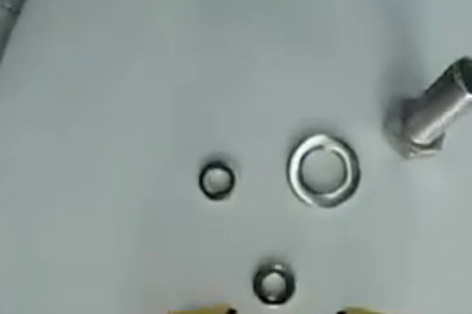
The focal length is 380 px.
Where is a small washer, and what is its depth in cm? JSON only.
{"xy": [332, 197], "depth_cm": 17.3}
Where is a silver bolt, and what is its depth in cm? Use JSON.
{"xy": [419, 121], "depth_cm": 15.7}
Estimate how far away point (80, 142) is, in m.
0.180
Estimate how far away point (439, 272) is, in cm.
16.4
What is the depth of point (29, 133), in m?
0.182
